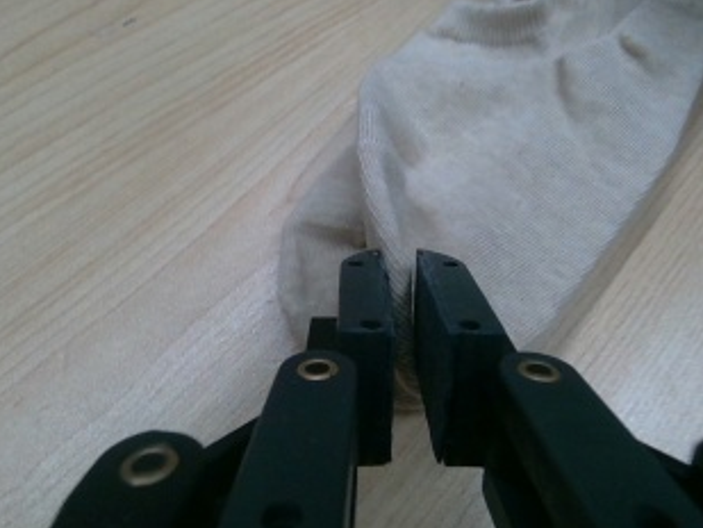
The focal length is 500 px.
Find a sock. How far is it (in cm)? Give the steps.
Position in the image: (522, 110)
Edges: (368, 74), (619, 235)
Size in pixels = sqrt((619 - 368)^2 + (235 - 74)^2) = 298 px
Real size ≈ 9.3 cm
Distance = focal length * real size / size in pixels = 500 * 9.3 / 298 = 15.6 cm
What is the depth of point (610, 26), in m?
0.183
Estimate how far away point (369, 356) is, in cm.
7.7
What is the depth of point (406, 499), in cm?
11.4
